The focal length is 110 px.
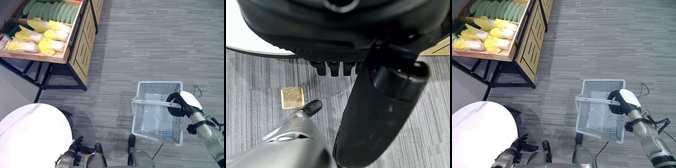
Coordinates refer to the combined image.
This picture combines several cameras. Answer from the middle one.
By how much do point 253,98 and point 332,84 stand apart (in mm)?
447

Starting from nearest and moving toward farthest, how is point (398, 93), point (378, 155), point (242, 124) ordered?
point (398, 93), point (378, 155), point (242, 124)

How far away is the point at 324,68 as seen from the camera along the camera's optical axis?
14.9 centimetres

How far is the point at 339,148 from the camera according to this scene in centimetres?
7.9

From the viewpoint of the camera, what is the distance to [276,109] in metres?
0.599

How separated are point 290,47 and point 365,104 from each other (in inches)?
2.11

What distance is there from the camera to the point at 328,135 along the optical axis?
2.052ft

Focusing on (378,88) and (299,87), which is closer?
(378,88)

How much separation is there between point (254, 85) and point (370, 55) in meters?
0.750

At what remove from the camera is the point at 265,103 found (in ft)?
1.948

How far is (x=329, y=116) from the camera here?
64.7 cm

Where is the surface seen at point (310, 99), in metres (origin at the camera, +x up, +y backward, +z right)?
(-0.068, -0.644, -0.200)

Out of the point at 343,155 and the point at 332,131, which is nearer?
the point at 343,155

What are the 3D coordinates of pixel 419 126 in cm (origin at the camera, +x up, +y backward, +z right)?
(-27.0, -75.0, 53.3)

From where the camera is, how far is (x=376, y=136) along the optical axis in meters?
0.056

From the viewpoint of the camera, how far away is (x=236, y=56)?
60.7 centimetres

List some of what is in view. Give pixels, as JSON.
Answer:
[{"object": "small brass plate", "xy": [292, 97]}]

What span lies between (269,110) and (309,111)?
0.226m
